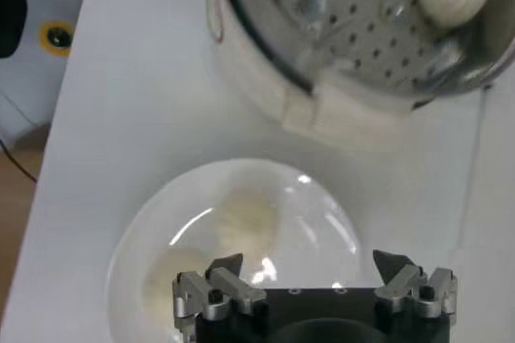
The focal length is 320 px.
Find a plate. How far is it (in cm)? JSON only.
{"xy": [238, 201], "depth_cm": 39.5}
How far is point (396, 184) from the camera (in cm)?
48.2
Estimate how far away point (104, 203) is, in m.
0.356
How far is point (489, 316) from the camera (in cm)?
46.4
